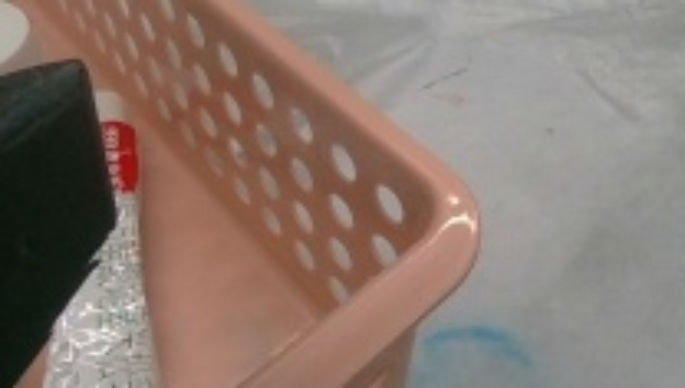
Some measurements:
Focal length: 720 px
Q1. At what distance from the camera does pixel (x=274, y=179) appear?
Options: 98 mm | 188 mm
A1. 188 mm

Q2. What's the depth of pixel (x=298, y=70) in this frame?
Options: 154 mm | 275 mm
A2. 154 mm

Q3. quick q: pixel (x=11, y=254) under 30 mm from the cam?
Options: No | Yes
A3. No

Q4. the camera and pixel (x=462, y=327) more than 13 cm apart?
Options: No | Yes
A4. Yes

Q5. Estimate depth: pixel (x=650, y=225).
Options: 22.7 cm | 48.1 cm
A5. 22.7 cm

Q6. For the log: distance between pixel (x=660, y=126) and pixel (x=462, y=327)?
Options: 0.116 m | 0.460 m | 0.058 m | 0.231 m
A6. 0.116 m

